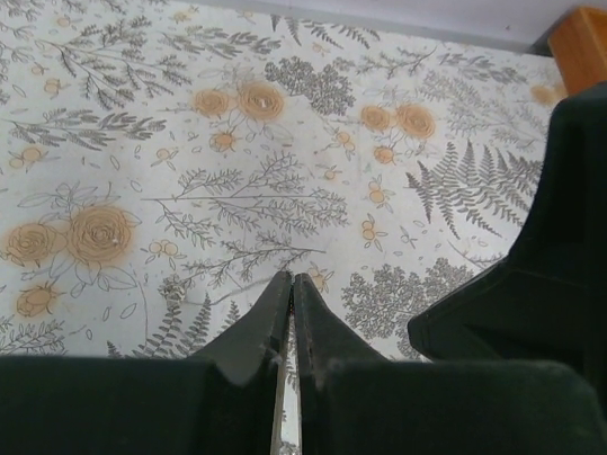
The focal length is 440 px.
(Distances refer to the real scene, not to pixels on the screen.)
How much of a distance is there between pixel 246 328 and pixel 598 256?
7.2 cm

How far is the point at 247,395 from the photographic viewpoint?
1.76 inches

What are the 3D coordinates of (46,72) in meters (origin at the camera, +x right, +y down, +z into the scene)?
(-0.197, -0.119, 0.331)

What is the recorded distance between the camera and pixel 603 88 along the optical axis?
79 millimetres

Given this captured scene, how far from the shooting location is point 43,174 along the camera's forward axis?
29.8cm

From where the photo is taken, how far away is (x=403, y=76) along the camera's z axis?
0.433m

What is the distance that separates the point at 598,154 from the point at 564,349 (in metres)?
0.062

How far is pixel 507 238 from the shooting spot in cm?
38.1

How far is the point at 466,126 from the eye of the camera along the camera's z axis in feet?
1.397

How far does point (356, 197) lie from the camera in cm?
35.8

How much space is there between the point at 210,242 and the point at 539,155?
339 mm

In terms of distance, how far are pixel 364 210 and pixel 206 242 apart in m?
0.129

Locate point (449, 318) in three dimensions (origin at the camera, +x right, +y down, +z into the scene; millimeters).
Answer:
(49, 30, 147)

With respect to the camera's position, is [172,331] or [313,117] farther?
[313,117]

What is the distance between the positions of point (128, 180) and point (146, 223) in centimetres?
3.6

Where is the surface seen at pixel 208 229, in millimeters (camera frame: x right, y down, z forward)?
(-68, 1, 313)

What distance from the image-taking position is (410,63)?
0.443 metres

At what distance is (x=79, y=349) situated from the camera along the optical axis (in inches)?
10.23

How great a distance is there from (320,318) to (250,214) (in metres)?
0.230

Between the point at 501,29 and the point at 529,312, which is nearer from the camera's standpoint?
the point at 529,312

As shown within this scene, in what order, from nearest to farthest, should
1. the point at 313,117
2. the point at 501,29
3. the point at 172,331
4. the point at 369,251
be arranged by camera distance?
the point at 172,331 → the point at 369,251 → the point at 313,117 → the point at 501,29

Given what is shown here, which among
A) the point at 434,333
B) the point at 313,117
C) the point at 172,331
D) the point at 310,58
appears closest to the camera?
the point at 434,333

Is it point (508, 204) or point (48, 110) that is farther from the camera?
point (508, 204)
